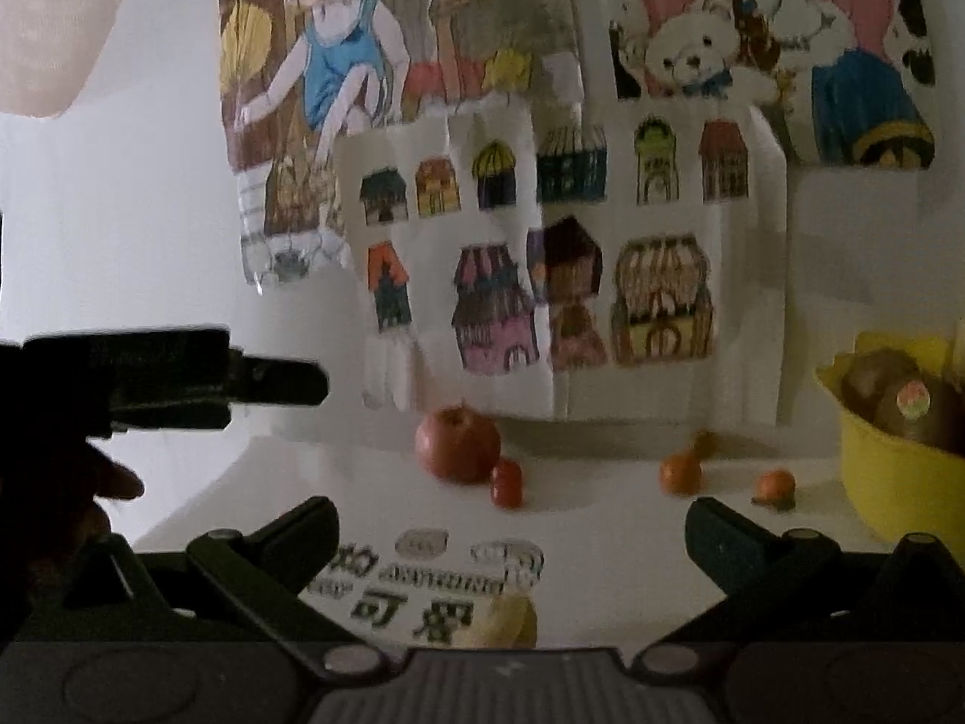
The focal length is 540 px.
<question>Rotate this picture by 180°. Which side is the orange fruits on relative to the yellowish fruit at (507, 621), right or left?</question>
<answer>left</answer>
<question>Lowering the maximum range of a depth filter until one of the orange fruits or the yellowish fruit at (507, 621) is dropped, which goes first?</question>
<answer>the orange fruits</answer>
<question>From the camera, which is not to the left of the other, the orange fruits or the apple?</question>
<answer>the orange fruits</answer>
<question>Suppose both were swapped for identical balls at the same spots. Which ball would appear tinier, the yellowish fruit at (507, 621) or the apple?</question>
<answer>the apple</answer>
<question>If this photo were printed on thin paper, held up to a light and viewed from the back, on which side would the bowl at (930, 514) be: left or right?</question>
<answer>left</answer>
